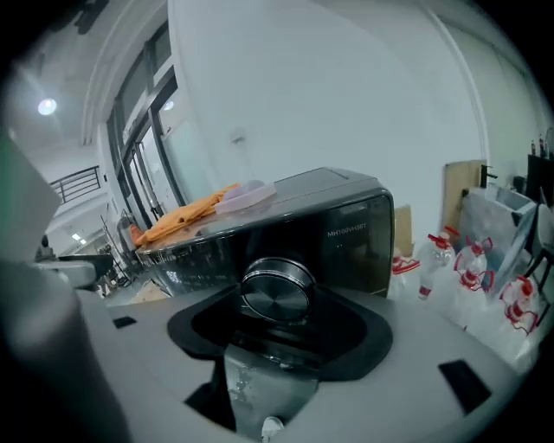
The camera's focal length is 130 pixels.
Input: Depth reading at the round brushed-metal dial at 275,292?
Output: I'd say 9.6 centimeters.
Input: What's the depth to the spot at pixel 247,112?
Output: Depth: 70.0 centimeters.
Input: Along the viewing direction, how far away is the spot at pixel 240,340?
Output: Maybe 16.2 centimeters.
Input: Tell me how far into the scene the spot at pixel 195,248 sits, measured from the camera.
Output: It's roughly 12.9 centimeters from the lens.
